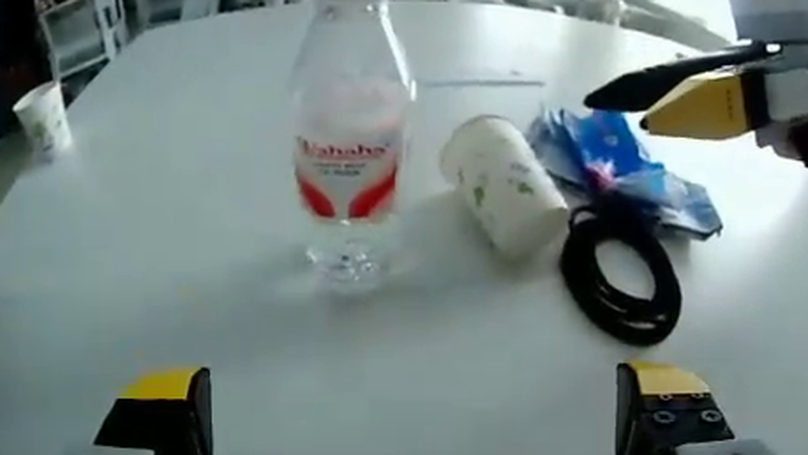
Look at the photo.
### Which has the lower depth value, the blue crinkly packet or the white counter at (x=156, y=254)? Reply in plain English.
That's the white counter.

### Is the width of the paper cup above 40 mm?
yes

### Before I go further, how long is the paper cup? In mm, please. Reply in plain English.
I make the paper cup about 99 mm.

